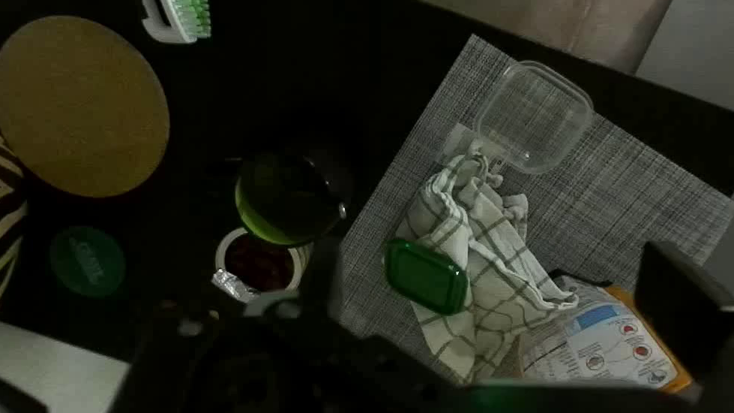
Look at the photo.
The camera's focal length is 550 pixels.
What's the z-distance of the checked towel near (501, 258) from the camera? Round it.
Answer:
51 cm
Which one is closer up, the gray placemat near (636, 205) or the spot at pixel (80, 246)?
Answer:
the gray placemat near (636, 205)
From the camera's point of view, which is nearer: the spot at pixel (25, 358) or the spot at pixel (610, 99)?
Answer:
the spot at pixel (610, 99)
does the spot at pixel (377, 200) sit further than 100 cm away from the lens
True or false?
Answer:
false
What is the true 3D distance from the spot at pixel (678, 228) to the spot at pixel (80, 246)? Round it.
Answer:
64 cm
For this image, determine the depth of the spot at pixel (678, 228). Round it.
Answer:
54 cm
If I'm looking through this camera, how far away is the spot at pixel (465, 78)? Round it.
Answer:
51 cm
